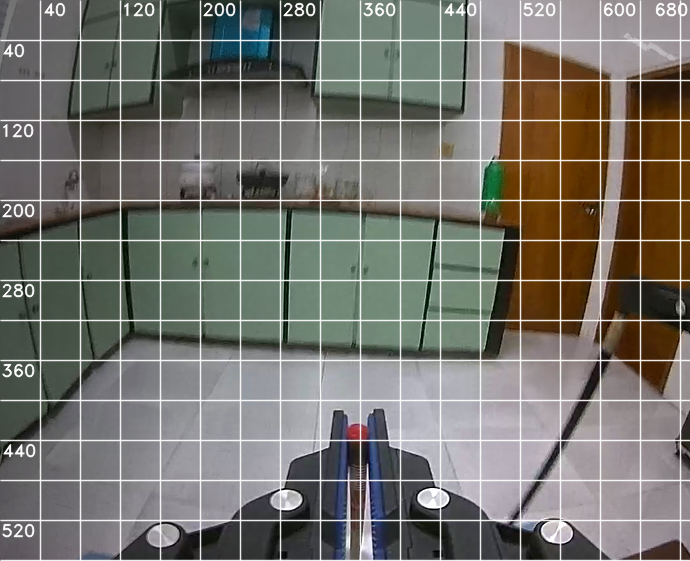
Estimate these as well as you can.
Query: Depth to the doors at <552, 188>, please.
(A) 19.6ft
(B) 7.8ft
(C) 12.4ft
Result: (B) 7.8ft
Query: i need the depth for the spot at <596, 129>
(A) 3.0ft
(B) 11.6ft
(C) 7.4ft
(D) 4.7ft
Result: (C) 7.4ft
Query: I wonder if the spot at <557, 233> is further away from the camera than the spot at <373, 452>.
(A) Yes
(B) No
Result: (A) Yes
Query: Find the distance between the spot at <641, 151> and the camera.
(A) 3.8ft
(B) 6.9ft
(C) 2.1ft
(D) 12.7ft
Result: (B) 6.9ft
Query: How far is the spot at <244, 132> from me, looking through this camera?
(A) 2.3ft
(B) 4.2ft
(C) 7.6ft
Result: (C) 7.6ft
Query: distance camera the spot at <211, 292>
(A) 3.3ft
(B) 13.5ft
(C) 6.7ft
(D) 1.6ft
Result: (C) 6.7ft
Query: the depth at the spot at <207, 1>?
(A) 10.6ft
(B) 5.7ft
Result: (B) 5.7ft
